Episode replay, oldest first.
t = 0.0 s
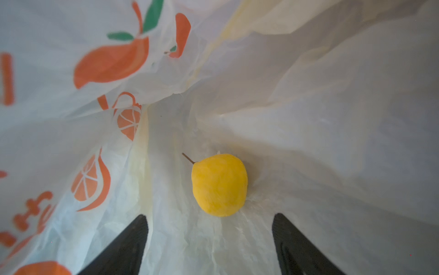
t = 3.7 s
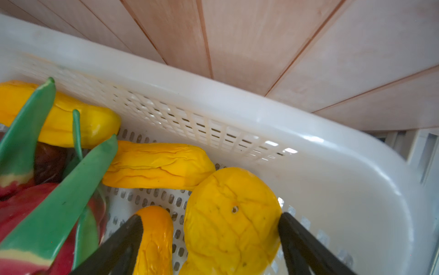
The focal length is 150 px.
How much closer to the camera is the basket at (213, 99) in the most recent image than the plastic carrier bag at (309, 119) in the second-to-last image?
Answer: 69 mm
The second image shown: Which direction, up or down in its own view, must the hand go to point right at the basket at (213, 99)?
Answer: Up
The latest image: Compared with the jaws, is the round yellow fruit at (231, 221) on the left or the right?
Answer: Right
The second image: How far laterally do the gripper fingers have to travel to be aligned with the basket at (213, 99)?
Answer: 4 mm right
